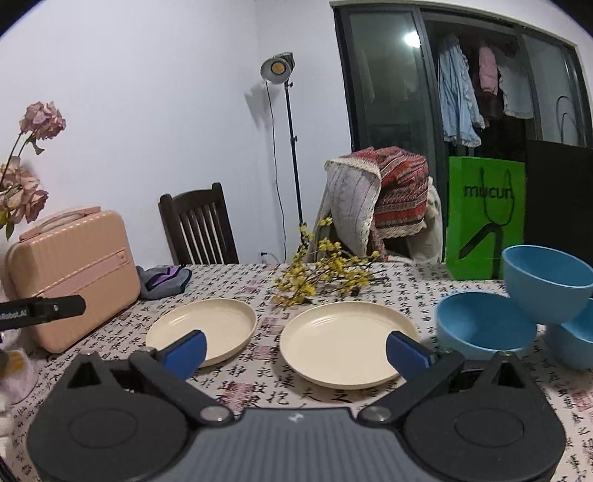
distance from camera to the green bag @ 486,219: 49.1 centimeters.
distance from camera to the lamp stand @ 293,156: 172.9 centimeters.
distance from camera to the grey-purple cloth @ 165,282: 67.9 centimeters.
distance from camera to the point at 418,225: 107.1 centimeters.
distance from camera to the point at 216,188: 124.5 centimeters.
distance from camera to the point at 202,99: 110.1 centimeters.
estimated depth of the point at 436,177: 184.2 centimeters.
